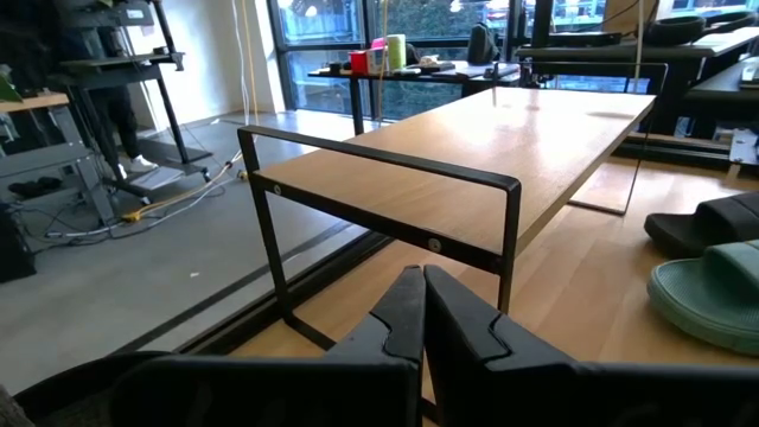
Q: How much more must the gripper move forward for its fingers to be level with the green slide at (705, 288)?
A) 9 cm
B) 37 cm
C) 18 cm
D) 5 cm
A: C
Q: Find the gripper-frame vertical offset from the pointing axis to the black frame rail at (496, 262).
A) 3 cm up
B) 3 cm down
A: B
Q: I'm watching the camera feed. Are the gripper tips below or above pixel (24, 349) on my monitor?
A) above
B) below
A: A
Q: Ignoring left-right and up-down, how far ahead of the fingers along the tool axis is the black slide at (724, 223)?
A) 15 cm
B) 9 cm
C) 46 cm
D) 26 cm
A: D
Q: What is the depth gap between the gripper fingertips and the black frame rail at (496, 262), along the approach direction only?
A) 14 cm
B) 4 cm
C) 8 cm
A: C
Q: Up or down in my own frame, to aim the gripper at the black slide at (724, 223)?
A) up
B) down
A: B
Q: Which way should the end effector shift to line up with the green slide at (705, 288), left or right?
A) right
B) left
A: A
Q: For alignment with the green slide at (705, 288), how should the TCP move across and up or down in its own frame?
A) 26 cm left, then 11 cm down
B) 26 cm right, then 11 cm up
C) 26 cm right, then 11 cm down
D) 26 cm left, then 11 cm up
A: C
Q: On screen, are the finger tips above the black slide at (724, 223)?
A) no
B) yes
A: A
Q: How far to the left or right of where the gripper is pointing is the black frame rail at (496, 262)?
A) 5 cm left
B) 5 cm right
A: B
